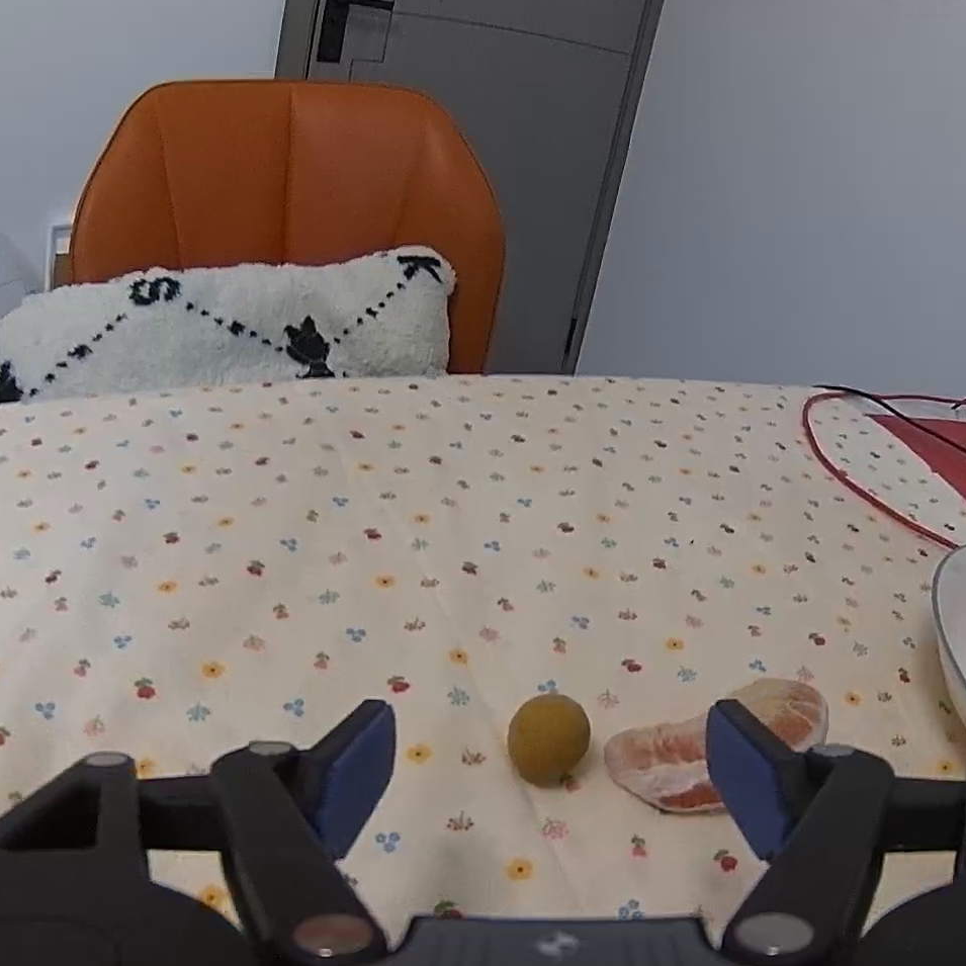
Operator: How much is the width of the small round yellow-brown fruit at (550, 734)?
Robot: 0.028 meters
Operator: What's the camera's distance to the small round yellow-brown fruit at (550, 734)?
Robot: 0.223 meters
